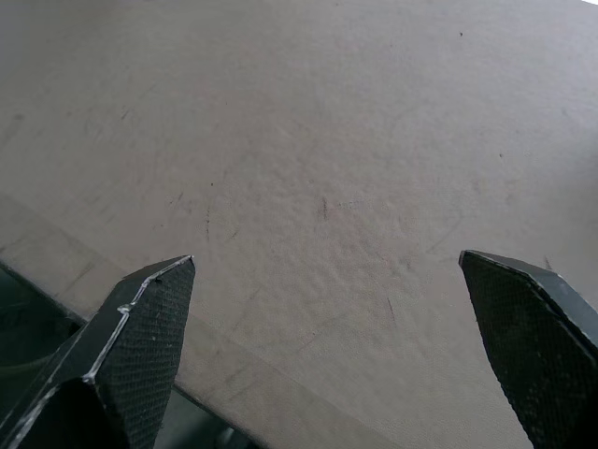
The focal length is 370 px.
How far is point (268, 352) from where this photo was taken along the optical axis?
0.430 feet

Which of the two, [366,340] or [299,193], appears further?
[299,193]

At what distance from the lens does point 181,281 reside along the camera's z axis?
9.3cm

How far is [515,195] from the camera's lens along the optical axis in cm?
16.9

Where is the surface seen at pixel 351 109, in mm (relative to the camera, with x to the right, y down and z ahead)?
(30, -62, 197)

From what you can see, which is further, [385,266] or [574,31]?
[574,31]

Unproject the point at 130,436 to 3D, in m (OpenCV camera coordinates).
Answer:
(-0.029, 0.037, 0.064)

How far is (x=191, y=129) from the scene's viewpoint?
18.8 cm

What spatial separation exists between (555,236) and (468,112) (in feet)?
0.260

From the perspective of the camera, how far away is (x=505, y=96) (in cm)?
20.5

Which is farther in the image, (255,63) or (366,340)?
(255,63)

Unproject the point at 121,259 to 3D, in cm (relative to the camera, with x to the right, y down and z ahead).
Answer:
(-7.1, 1.4, 14.9)

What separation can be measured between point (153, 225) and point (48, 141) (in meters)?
0.080

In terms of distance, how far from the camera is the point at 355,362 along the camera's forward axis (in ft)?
0.424

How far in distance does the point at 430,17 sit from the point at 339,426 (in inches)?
9.97

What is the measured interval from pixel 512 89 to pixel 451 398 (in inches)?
6.95

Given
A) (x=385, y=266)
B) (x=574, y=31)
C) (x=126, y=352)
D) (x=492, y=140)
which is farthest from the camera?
(x=574, y=31)

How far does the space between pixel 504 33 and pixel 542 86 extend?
0.054m

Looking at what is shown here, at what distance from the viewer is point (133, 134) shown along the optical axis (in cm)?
18.6

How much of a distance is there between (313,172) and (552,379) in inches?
4.97

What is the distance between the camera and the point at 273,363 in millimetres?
129

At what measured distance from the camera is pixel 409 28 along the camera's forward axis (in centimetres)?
23.8

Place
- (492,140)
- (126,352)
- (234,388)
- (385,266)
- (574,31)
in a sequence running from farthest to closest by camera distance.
1. (574,31)
2. (492,140)
3. (385,266)
4. (234,388)
5. (126,352)
